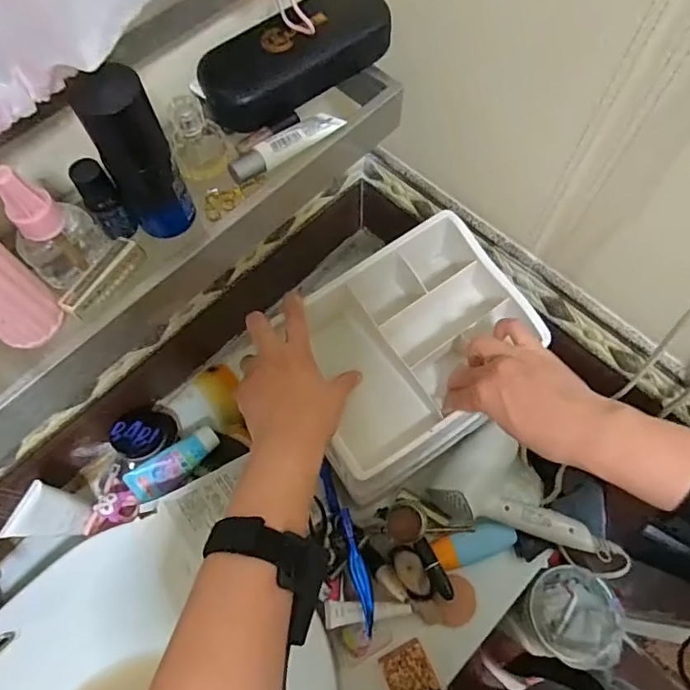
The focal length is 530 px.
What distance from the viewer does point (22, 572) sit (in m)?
0.652

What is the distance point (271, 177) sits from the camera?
40.4 cm

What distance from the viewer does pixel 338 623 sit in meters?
0.585

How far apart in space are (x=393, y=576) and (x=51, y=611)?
1.290ft

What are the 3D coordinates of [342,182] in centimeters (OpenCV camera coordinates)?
(-0.4, -21.5, 70.0)

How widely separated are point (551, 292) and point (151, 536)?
538 millimetres

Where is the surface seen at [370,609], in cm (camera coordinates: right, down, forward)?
(2.8, 29.4, 58.1)

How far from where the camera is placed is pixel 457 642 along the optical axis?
607mm

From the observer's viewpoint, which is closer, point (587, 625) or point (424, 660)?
point (424, 660)

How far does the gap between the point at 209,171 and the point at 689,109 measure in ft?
1.153

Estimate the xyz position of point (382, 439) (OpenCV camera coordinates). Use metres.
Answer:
(0.036, 0.091, 0.509)

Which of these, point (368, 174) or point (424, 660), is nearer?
point (424, 660)

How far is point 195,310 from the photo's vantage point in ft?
2.094

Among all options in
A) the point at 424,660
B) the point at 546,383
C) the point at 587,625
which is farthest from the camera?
the point at 587,625

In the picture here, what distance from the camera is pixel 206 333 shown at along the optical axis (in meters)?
0.759

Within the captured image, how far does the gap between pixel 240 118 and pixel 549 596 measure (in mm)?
1245

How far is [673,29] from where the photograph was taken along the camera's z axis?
1.110 ft

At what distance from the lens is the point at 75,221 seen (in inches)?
14.04

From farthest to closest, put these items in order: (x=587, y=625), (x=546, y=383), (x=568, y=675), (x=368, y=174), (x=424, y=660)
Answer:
(x=587, y=625) > (x=368, y=174) > (x=424, y=660) > (x=568, y=675) > (x=546, y=383)

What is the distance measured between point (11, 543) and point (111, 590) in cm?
15.1

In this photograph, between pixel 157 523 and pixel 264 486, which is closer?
pixel 264 486

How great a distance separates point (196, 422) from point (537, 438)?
502 millimetres

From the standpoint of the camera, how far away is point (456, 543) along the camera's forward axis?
63.8 cm
